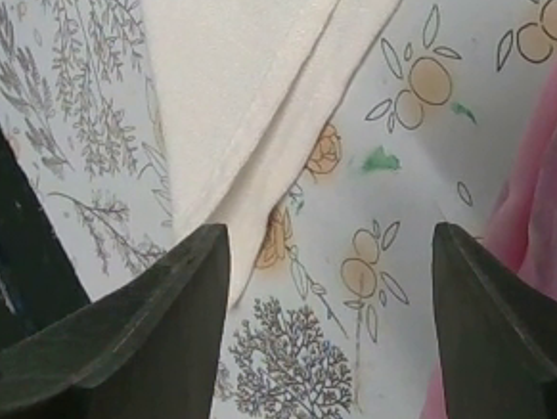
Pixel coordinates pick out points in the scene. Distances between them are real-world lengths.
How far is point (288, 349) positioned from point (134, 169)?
9.2cm

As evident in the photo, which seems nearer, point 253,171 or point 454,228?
point 454,228

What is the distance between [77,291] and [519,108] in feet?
0.76

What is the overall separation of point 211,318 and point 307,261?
0.313 feet

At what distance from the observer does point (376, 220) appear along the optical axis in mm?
202

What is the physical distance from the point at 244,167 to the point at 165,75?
0.153 ft

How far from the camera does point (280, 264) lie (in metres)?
0.23

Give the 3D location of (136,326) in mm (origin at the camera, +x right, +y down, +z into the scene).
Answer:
(-17, 14, 95)

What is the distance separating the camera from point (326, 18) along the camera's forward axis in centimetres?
19.9

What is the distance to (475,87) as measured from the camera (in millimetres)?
170

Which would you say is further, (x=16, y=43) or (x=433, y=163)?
(x=16, y=43)

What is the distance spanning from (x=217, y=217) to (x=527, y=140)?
0.12m

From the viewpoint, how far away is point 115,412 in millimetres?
79

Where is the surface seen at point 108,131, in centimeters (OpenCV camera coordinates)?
(-6.5, -3.0, 29.2)

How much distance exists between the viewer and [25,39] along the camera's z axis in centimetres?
32.6

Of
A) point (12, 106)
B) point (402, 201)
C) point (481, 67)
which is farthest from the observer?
point (12, 106)

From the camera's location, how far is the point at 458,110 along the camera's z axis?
17.5cm

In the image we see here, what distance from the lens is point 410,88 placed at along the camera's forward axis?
184 millimetres

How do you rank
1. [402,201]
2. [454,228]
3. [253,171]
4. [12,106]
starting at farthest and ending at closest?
[12,106]
[253,171]
[402,201]
[454,228]

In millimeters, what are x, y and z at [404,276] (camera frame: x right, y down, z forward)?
(33, 17, 199)

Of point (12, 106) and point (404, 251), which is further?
point (12, 106)

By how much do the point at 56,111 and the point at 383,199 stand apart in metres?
0.17

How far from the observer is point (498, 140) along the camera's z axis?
16.9 centimetres
